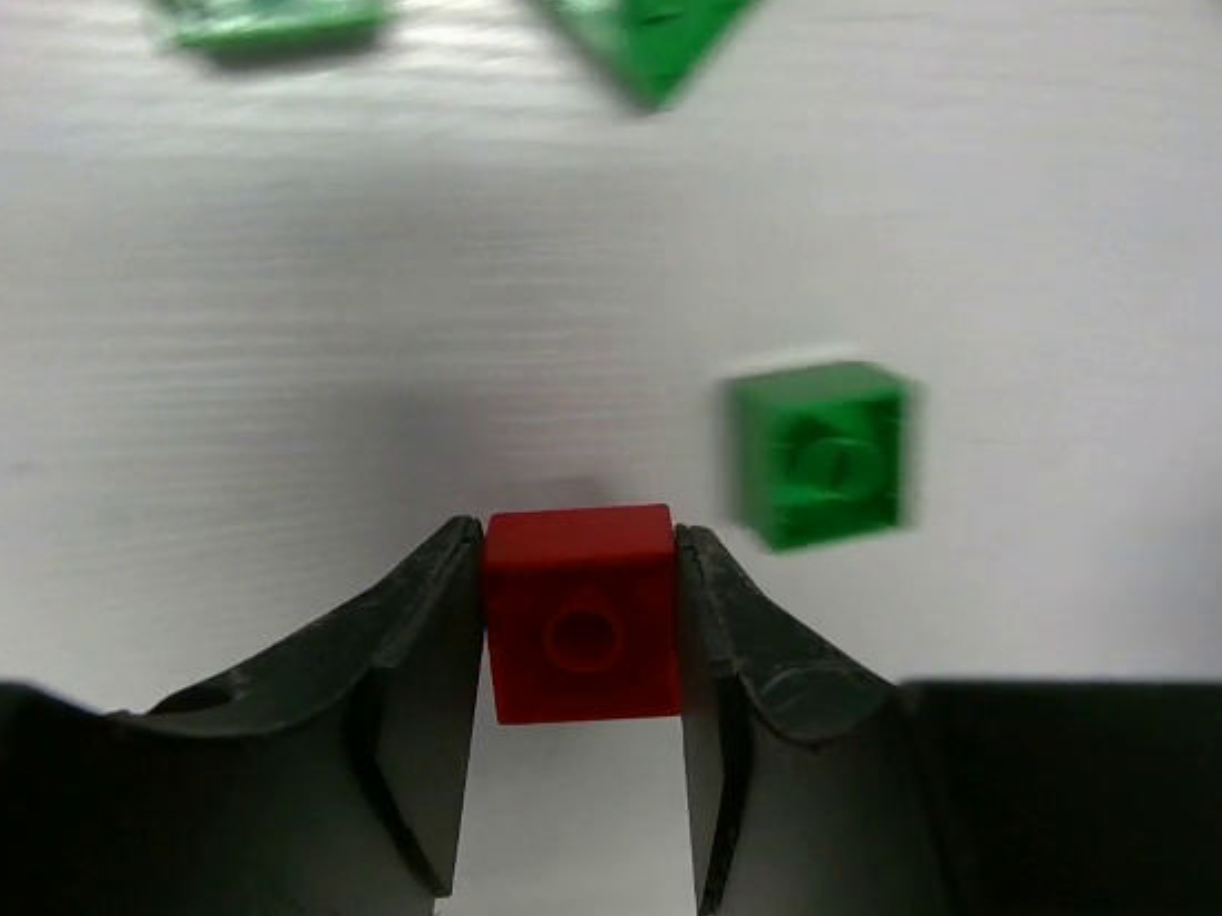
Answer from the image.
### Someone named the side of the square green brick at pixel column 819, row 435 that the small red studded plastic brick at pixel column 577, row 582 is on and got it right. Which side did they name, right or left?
Left

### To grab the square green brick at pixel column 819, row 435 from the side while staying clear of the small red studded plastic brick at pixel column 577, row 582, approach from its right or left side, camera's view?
Right

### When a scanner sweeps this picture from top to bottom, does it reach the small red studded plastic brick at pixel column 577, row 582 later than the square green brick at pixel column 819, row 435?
Yes

